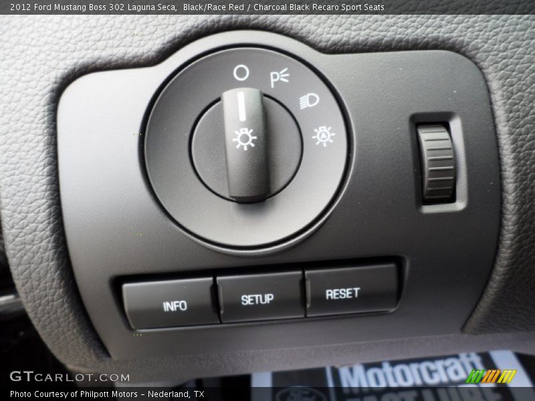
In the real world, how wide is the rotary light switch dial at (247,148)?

64 millimeters.

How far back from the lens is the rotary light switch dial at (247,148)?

183 millimeters.

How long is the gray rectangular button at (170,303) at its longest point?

29 millimeters.

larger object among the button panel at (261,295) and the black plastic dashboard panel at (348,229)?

The black plastic dashboard panel.

